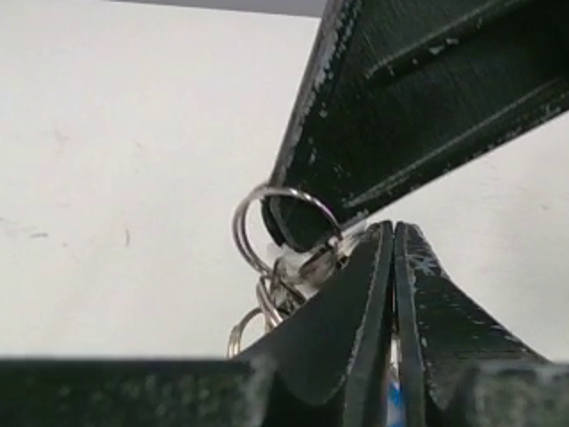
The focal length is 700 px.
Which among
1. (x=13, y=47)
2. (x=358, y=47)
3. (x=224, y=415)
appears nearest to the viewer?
(x=224, y=415)

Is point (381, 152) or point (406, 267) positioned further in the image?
point (381, 152)

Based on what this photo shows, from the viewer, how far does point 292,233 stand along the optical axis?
0.143 metres

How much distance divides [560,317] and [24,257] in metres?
0.383

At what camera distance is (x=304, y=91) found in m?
0.143

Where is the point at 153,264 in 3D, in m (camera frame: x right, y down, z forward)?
(-0.091, 0.035, 0.522)

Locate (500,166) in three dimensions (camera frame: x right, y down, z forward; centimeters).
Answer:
(17.0, -3.7, 53.3)

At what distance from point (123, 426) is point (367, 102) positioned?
110 mm

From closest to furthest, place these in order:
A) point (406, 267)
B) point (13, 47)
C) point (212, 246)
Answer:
point (406, 267)
point (212, 246)
point (13, 47)

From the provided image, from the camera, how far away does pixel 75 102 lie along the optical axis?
64.0cm

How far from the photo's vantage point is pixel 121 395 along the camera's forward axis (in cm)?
3.6

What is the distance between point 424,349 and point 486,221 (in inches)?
17.44

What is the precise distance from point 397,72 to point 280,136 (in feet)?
1.473

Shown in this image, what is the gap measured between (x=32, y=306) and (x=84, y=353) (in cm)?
5.6

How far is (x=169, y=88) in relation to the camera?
0.638m

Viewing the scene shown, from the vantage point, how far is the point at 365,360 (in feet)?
0.263

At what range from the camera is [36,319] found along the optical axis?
50.8 cm

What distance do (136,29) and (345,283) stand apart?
63.5 cm

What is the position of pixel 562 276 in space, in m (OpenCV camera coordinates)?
(0.193, 0.045, 0.468)

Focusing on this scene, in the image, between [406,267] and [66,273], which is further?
[66,273]

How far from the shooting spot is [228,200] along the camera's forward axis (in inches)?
21.62

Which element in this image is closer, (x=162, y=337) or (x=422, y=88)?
(x=422, y=88)

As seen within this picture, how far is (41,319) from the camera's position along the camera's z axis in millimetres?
507
